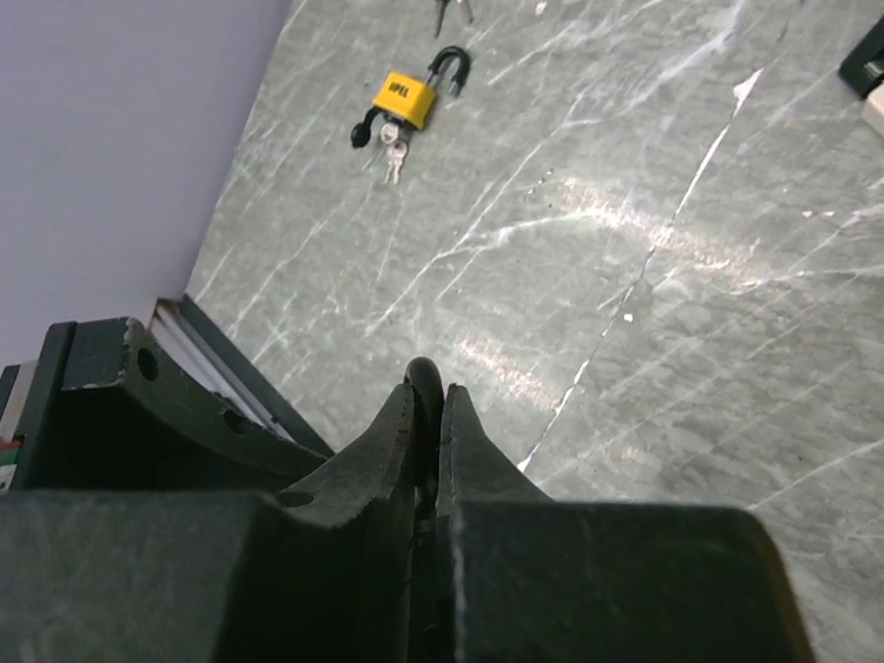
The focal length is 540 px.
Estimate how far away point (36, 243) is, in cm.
58.6
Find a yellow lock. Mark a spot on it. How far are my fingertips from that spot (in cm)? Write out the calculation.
Where the fingertips would meet: pixel (432, 396), depth ~ 14.9 cm
Yellow lock: pixel (406, 97), depth ~ 46.9 cm
Ahead = object depth - fingertip depth = 46.9 - 14.9 = 32.0 cm
Right of the fingertips ~ -3.4 cm
Down from the fingertips ~ -21.9 cm
Straight-line distance = sqrt(ahead**2 + right**2 + down**2) = sqrt(32.0**2 + (-3.4)**2 + (-21.9)**2) = 38.9 cm
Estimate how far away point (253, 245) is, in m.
0.624
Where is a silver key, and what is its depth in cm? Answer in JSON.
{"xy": [397, 151], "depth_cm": 50.5}
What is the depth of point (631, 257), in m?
0.378
